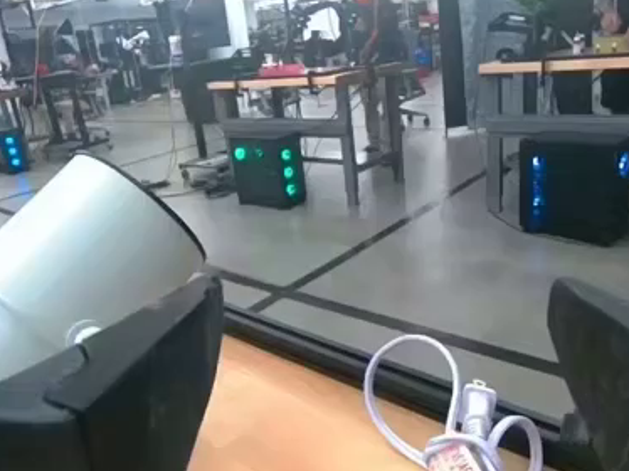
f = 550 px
[request] How far laterally do the gripper fingers have to travel to be aligned with the white cylinder lamp seen at (93, 251)? [cm] Just the number. Use signs: + is left.
[reply] +13.7
[request] what's the forward distance to the white cylinder lamp seen at (93, 251) from the fingertips along the gripper's axis
[cm] Just the number.
[reply] 16.8
